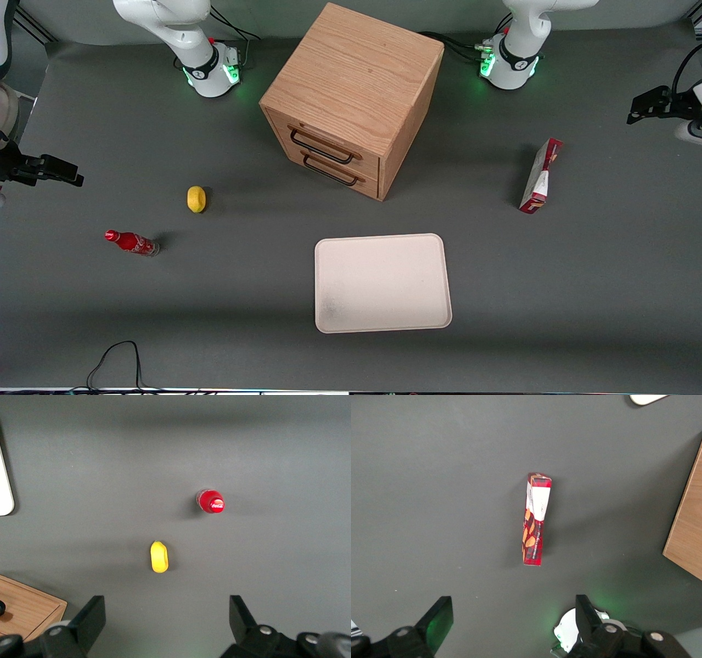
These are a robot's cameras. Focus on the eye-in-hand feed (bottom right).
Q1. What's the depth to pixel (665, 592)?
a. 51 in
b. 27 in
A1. b

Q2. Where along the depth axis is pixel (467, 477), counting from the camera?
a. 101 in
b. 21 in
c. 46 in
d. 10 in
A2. b

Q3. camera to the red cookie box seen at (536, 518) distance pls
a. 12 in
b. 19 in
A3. b

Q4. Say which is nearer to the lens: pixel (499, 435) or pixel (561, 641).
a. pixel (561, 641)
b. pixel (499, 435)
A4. b

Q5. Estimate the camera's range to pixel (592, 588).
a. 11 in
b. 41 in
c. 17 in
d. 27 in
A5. d

